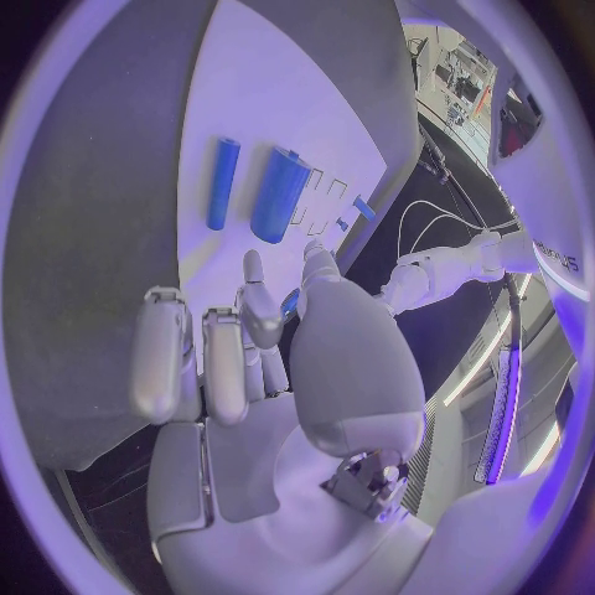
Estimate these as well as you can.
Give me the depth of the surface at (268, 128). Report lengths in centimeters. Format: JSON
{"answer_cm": 9.8}

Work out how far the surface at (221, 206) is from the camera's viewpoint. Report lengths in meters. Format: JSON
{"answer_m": 0.107}

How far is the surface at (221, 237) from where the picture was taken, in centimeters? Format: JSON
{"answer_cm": 13.8}

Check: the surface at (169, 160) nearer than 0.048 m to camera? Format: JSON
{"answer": false}

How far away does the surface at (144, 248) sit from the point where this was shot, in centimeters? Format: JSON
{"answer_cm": 8.9}

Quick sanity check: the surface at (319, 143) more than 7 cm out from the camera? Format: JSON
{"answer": true}

